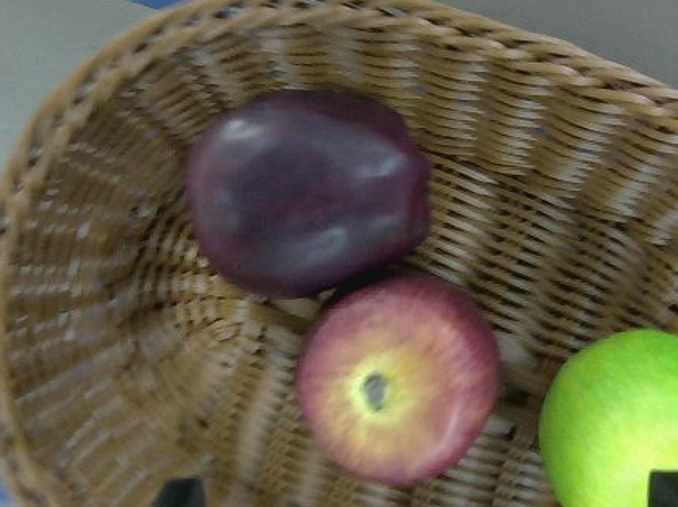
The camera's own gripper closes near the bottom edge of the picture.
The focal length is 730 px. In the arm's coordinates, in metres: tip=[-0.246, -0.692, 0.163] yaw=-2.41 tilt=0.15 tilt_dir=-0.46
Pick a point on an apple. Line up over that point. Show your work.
Apple: pixel (649, 401)
Spot straight below the gripper: (419, 409)
Offset right in the picture ≈ 0.076 m
Offset up in the picture ≈ 0.002 m
Picture right, in the arm's axes = (cos(yaw), sin(yaw)) = (cos(-2.41), sin(-2.41)) = (-0.744, -0.668)
Picture up, in the arm's axes = (-sin(yaw), cos(yaw)) = (0.668, -0.744)
Move = offset right × picture right + offset up × picture up = 0.076 × (-0.744, -0.668) + 0.002 × (0.668, -0.744) = (-0.055, -0.052) m
Goal = tip + move = (-0.246, -0.692) + (-0.055, -0.052) = (-0.301, -0.744) m
Distance to move = √((-0.055)² + (-0.052)²) = 0.076 m
Lined up before moving (within 0.02 m)? 0.076 ≥ 0.02, so no
